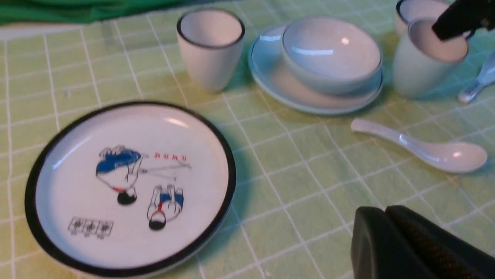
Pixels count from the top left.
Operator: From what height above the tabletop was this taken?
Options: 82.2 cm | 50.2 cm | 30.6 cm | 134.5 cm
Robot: 30.6 cm
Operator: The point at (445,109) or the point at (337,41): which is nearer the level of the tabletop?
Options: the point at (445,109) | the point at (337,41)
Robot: the point at (445,109)
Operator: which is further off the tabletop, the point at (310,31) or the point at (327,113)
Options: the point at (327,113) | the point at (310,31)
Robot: the point at (310,31)
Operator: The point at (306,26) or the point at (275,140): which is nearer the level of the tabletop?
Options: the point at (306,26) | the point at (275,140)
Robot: the point at (275,140)
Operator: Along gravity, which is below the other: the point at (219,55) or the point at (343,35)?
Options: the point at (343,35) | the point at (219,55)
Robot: the point at (343,35)
